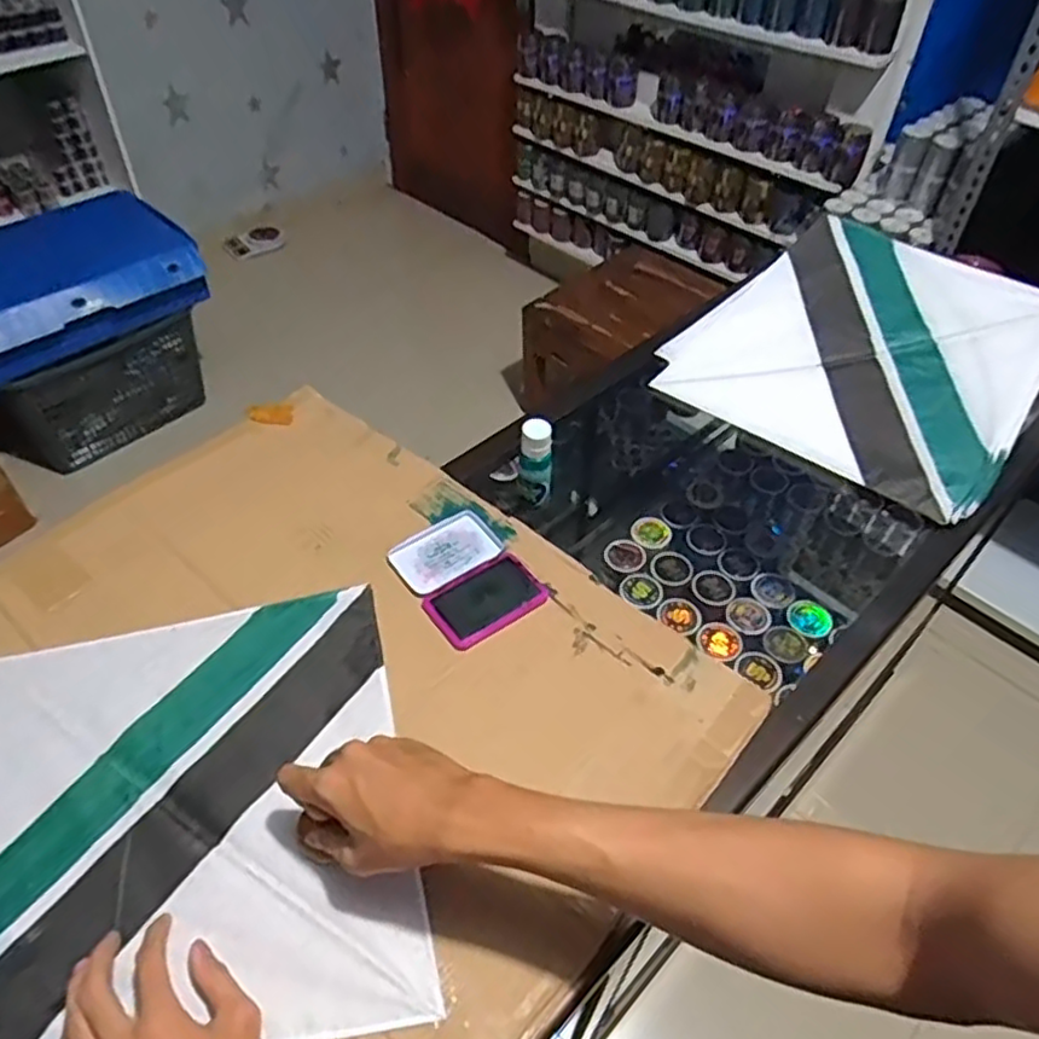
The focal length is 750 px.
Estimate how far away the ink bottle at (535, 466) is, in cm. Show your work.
Edge pixels: (538, 417), (533, 505)
Actual size ≈ 8.8 cm
Apparent size = √((538 − 533)² + (505 − 417)²) = 88 px
Distance from the camera = focal length × actual size ÷ apparent size = 750 × 8.8 ÷ 88 = 75.0 cm
